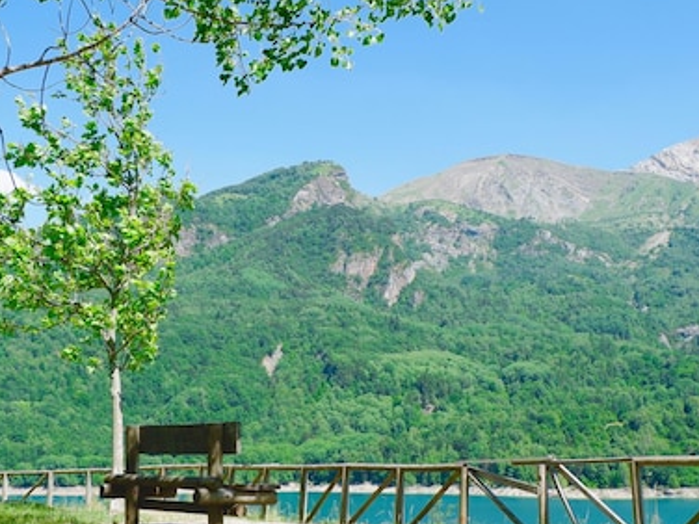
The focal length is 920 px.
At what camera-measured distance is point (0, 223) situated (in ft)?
60.2

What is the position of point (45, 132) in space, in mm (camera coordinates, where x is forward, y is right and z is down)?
(19167, -6332, -2687)

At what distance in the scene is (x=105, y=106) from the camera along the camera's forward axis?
768 inches

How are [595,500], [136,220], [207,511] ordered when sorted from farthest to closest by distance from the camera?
[136,220], [595,500], [207,511]

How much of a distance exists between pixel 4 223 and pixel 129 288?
2.78m

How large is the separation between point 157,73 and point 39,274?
16.0 feet

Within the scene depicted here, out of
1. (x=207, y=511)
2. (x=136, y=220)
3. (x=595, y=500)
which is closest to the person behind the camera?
(x=207, y=511)

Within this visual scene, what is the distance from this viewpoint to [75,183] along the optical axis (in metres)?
18.4

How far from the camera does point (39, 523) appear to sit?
517 inches

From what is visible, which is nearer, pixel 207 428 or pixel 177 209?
pixel 207 428

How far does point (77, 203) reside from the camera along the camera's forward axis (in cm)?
1879

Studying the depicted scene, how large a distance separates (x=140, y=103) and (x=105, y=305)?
436 centimetres

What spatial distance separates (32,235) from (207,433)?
9177 millimetres

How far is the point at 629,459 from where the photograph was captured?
43.7 feet

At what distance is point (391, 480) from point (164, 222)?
7168mm

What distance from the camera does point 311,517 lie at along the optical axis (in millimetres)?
18760

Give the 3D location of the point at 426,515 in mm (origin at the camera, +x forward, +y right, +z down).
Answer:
(16392, 1377, 4541)

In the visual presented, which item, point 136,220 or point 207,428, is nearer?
point 207,428

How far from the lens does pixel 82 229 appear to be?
57.0 feet

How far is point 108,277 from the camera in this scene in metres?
19.0

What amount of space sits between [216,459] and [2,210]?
964cm

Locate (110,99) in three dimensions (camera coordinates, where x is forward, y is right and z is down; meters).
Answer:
(19.49, -5.05, -3.43)
